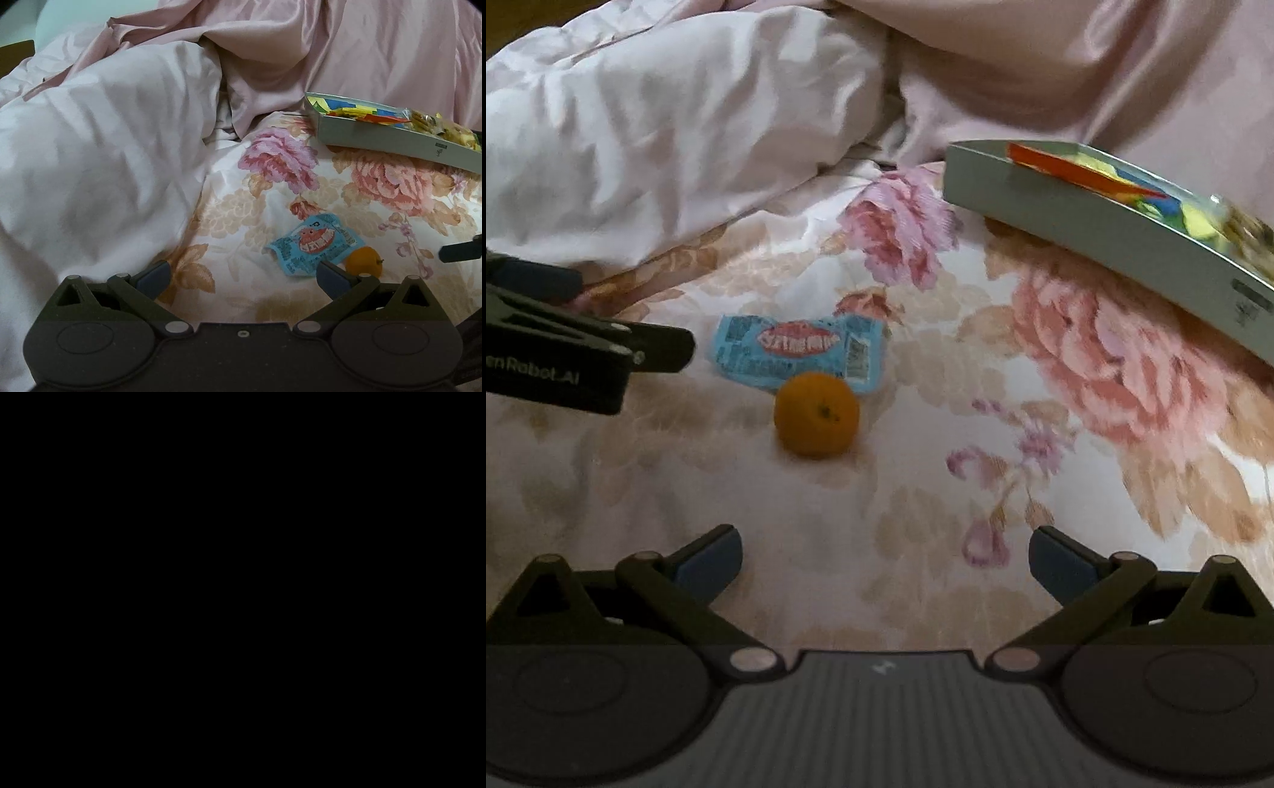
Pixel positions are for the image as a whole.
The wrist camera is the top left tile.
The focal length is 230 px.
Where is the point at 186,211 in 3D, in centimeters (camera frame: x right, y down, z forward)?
(-5.0, 0.3, 19.5)

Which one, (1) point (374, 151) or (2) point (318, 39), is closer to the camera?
(1) point (374, 151)

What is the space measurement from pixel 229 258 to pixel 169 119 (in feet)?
0.451

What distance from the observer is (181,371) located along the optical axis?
1.65 inches

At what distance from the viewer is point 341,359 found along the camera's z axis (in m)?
0.043

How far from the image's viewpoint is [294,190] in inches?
10.84

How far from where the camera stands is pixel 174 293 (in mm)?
170

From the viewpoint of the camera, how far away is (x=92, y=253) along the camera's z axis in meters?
0.106

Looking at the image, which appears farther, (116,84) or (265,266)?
(265,266)

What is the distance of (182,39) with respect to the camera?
0.224 m

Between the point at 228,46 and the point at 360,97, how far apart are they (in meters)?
0.404

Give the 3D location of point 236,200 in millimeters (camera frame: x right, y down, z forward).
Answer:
(-8, -9, 278)

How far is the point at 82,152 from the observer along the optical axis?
9.9 cm

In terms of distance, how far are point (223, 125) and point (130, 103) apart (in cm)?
26.2

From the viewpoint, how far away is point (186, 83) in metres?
0.212

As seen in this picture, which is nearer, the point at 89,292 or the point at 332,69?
the point at 89,292

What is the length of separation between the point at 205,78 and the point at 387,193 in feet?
0.972
